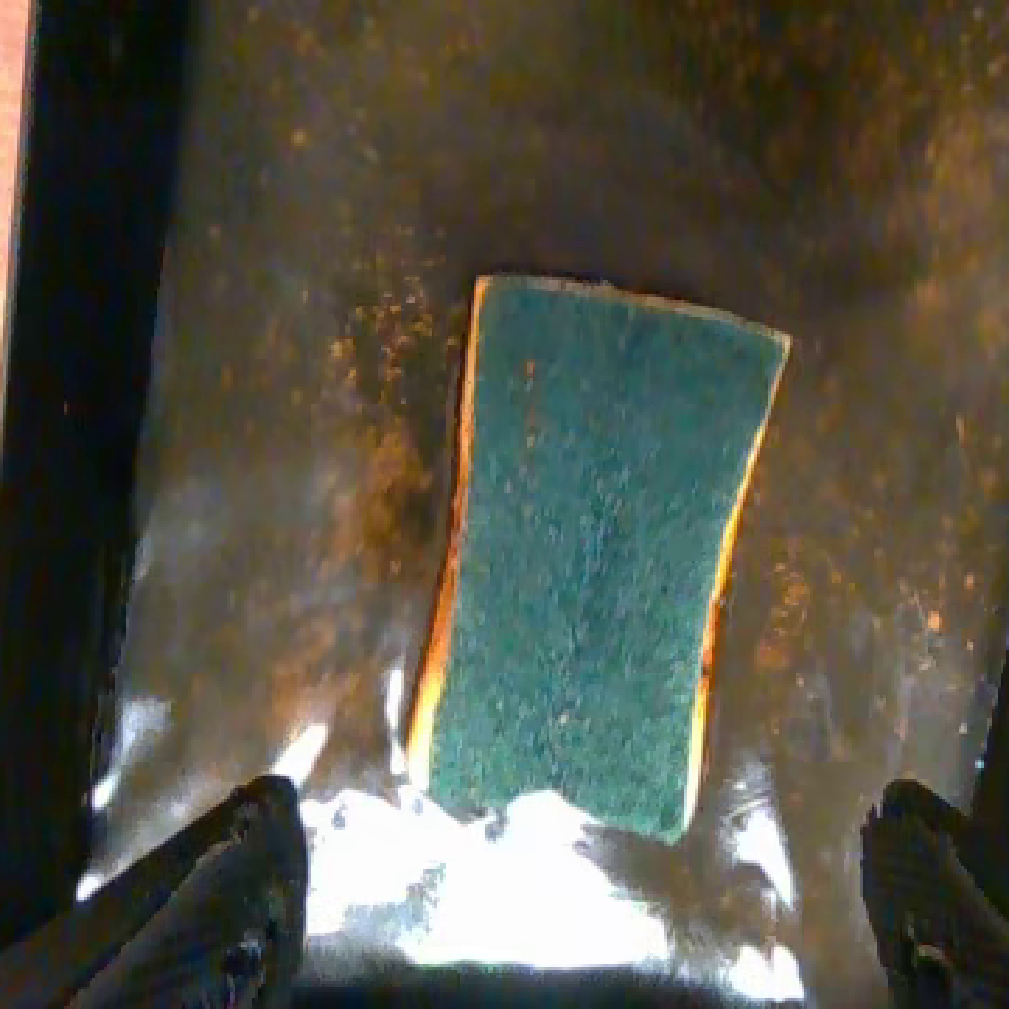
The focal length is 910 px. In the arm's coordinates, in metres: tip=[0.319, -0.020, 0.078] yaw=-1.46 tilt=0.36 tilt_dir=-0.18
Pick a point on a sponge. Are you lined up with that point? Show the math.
Sponge: at (598, 547)
Where the gripper would land: (545, 673)
Error right in the picture ≈ 0.008 m
Error up in the picture ≈ 0.021 m
Picture right, in the arm's axes = (cos(yaw), sin(yaw)) = (cos(-1.46), sin(-1.46)) = (0.111, -0.994)
Picture up, in the arm's axes = (-sin(yaw), cos(yaw)) = (0.994, 0.111)
Move = error right · picture right + error up · picture up = 0.008 · (0.111, -0.994) + 0.021 · (0.994, 0.111) = (0.022, -0.006) m
Goal = tip + move = (0.319, -0.020) + (0.022, -0.006) = (0.341, -0.026) m
Length of the move = √(0.022² + (-0.006)²) = 0.023 m
Lined up (within 0.02 m)? 0.023 ≥ 0.02, so no
